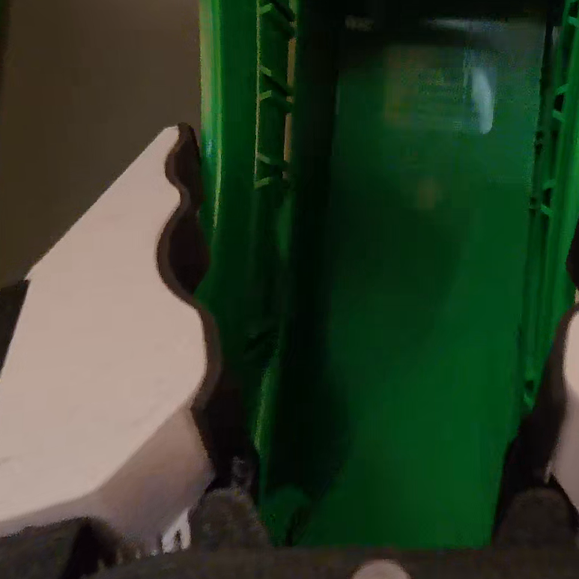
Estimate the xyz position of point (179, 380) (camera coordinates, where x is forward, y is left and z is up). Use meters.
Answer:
(0.078, 0.012, -0.010)

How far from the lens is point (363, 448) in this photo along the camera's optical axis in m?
0.243

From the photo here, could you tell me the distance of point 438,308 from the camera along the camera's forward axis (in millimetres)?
223

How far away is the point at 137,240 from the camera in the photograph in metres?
0.099

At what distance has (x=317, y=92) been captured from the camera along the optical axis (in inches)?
7.86

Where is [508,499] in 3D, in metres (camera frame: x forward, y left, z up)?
(0.207, -0.074, -0.067)

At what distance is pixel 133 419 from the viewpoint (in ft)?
0.246

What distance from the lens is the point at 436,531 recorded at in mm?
244

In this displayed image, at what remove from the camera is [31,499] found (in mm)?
70

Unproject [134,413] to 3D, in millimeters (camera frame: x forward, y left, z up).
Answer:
(76, 17, -13)

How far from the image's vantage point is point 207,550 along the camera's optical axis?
64mm

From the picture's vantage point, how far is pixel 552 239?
129 millimetres
